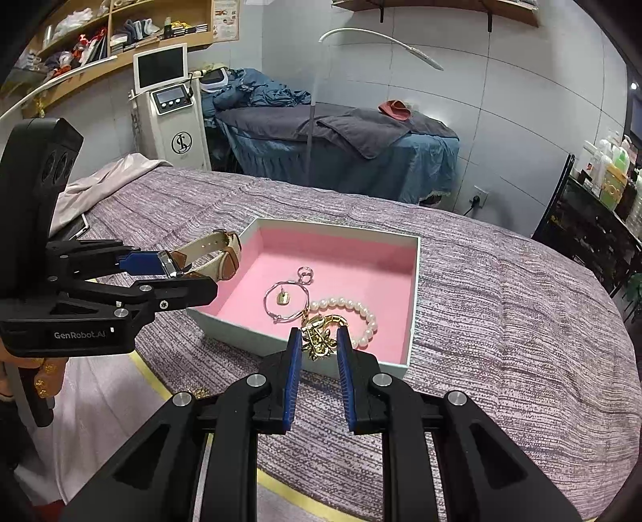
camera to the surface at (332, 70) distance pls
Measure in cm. Roughly 136.7 cm.
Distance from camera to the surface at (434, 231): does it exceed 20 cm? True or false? True
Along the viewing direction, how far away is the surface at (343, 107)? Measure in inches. I'd estimate 54.5 in.
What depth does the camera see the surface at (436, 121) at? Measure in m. About 0.879 m.
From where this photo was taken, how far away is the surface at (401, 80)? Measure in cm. Approximately 105.3 cm.
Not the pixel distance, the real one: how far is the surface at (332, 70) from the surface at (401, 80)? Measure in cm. My estimate is 61.9 cm.
